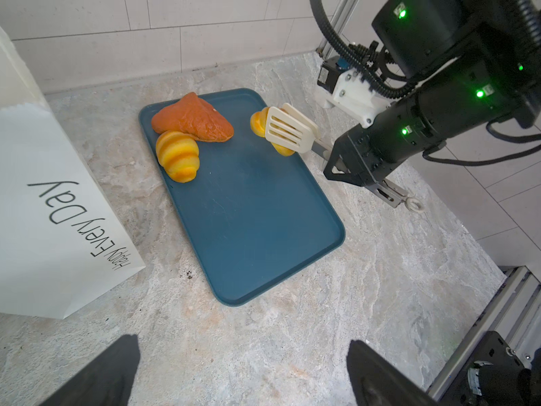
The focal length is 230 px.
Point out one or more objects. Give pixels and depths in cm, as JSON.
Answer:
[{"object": "teal tray", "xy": [247, 217], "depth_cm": 39.4}, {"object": "upright paper bag", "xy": [0, 197], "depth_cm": 9.8}]

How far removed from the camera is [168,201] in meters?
0.364

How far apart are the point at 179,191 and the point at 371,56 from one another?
1.011 ft

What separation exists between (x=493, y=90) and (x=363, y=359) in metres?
0.218

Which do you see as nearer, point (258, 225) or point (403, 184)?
point (258, 225)

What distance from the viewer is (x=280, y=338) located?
33.2 centimetres

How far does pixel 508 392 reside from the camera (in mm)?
376

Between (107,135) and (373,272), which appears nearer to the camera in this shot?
(107,135)

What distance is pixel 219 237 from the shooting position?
36.2 centimetres

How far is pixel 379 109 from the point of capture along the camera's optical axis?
28.4 cm

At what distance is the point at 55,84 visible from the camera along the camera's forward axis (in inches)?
15.40

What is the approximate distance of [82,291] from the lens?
229 mm

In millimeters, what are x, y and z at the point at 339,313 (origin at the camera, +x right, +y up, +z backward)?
(111, -171, -381)

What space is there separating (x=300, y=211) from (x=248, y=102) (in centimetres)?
26.5

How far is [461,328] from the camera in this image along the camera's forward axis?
0.451 metres

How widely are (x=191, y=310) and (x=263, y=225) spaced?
0.170m

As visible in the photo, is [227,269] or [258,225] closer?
[227,269]

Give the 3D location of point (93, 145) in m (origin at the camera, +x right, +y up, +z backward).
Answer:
(-0.304, 0.092, -0.362)
